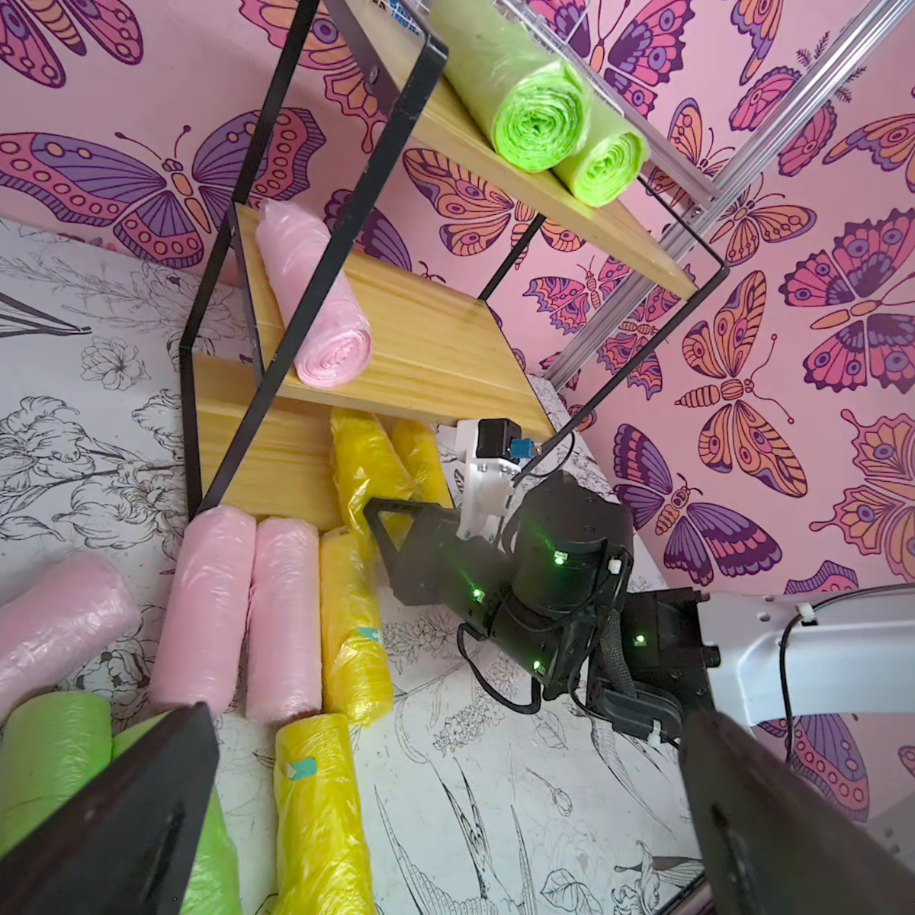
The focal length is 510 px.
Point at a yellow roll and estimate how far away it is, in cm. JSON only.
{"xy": [316, 792], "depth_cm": 32.1}
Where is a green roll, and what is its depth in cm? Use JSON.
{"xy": [524, 93], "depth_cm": 25.4}
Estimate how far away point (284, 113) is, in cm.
56.2
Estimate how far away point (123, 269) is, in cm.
55.9
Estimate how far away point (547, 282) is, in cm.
89.3
